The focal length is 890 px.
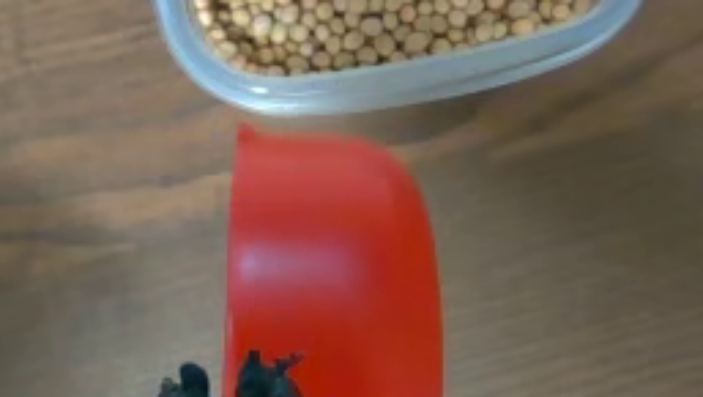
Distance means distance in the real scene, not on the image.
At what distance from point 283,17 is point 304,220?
0.20 m

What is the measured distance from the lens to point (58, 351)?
32.7 centimetres

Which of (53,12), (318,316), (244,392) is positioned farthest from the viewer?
(53,12)

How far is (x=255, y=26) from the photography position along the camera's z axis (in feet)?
0.97

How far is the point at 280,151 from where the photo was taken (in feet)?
0.41

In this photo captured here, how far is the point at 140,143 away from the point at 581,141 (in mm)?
168

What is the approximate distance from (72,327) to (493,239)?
0.16m

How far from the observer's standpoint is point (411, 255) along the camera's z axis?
0.12 m

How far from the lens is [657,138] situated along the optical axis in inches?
14.02

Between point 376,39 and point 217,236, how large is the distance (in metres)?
0.10

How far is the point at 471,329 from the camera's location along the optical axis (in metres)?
0.34

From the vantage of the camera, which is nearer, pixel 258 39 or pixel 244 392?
pixel 244 392

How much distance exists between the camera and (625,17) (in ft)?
0.93

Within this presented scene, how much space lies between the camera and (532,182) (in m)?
0.35

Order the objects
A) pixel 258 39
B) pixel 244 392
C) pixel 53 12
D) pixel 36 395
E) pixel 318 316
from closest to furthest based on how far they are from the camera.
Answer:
pixel 244 392 < pixel 318 316 < pixel 258 39 < pixel 36 395 < pixel 53 12

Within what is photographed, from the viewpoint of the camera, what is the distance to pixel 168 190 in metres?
0.34

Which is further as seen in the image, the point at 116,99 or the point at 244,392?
the point at 116,99

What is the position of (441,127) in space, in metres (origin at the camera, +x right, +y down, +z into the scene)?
(0.033, -0.028, 0.351)

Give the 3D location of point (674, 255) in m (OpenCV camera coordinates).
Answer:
(0.115, 0.020, 0.349)

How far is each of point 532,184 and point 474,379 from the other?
0.07m

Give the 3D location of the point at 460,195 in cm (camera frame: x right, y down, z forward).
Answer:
(3.9, -0.2, 34.7)

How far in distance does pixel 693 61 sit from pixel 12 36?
268 millimetres

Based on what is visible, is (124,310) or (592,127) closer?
(124,310)
